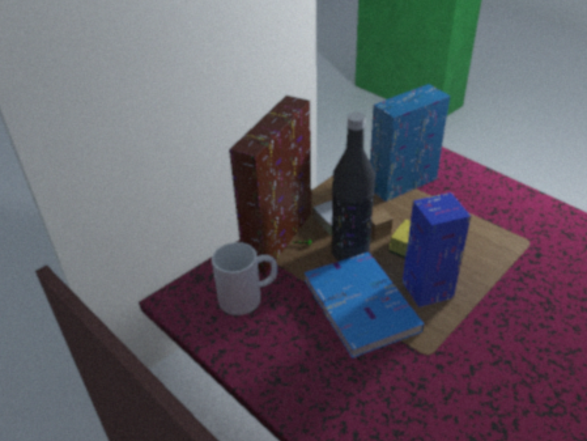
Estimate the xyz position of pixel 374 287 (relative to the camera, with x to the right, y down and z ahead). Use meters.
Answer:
(0.147, 0.121, 1.096)

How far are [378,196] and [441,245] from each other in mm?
357

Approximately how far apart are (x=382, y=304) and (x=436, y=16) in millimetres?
1869

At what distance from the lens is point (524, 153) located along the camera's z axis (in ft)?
8.560

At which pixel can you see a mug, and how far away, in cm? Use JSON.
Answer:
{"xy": [239, 284], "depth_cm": 103.7}

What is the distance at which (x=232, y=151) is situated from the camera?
1007mm

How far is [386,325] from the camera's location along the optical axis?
102.6 centimetres

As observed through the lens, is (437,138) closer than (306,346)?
No

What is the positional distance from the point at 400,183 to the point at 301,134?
295 millimetres

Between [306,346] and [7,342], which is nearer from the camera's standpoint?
[306,346]

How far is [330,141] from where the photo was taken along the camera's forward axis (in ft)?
8.938

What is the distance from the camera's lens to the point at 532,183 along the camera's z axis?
244.2cm

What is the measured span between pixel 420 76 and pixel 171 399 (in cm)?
232.8

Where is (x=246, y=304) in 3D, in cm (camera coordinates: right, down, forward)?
(-8.3, 14.9, 107.2)

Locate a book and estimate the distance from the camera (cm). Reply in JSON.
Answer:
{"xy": [362, 304], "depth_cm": 106.4}

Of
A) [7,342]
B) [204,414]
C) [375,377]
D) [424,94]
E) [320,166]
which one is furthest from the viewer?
[320,166]

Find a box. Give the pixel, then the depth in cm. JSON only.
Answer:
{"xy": [436, 247], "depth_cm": 99.8}

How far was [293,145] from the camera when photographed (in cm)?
111.5

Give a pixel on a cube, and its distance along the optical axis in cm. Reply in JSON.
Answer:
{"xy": [381, 224], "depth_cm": 120.7}

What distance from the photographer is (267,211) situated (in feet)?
3.573

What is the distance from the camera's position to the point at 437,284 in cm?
105.9
